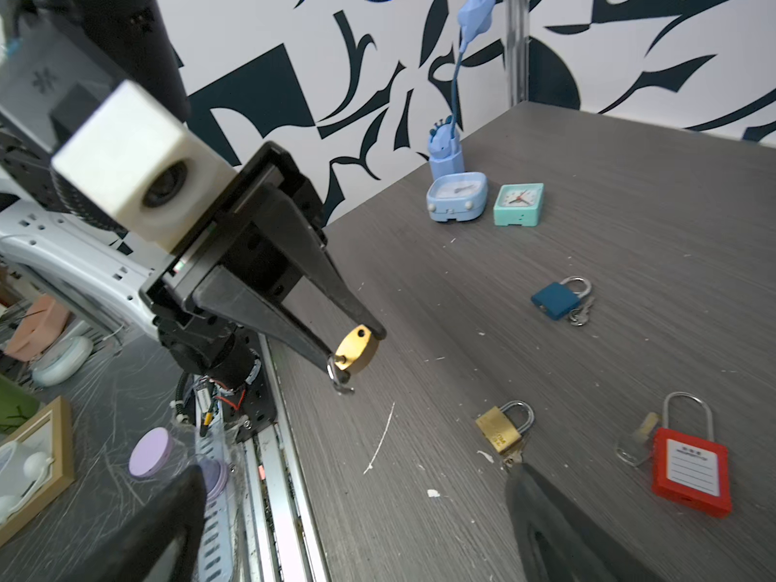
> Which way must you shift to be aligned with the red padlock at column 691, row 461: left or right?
right
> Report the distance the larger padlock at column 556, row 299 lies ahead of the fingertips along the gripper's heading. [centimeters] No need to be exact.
approximately 27 centimeters
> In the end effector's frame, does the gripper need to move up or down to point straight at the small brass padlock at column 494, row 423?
down
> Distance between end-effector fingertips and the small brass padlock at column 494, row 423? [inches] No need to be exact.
approximately 11 inches
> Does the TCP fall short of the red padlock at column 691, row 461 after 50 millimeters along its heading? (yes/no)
yes
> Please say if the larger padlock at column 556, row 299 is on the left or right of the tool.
right
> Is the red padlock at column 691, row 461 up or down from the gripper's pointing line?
down
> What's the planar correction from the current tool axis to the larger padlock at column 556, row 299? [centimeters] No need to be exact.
right 23 centimeters, down 9 centimeters
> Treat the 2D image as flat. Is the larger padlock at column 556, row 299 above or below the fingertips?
above
